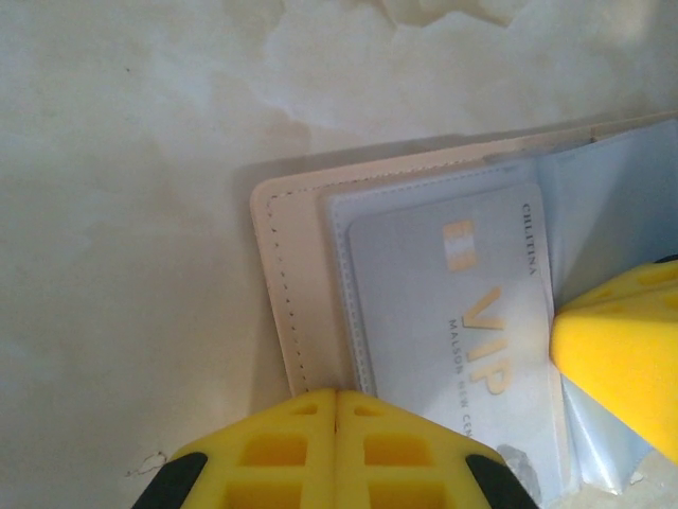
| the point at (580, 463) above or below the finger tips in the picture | below |
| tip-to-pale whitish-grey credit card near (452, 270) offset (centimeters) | right 2.9, up 2.4, forward 2.2 |
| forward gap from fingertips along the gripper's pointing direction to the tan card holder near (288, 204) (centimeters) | 1.7 |
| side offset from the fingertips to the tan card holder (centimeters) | left 1.0 |
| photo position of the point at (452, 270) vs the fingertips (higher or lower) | higher |
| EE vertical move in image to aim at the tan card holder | up |
